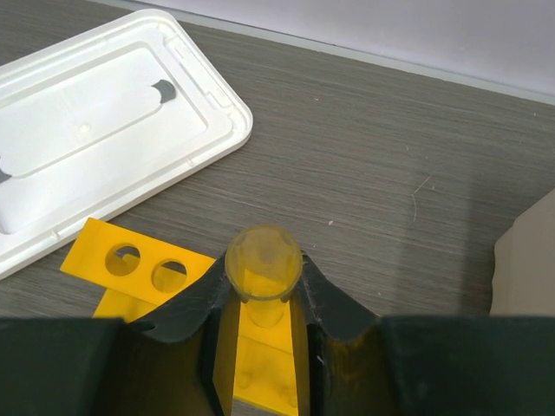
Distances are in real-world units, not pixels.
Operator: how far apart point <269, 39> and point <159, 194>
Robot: 236mm
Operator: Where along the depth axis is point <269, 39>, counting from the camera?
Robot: 450mm
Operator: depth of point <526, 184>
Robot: 379mm
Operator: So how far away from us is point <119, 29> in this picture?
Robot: 422mm
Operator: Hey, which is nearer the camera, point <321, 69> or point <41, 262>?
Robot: point <41, 262>
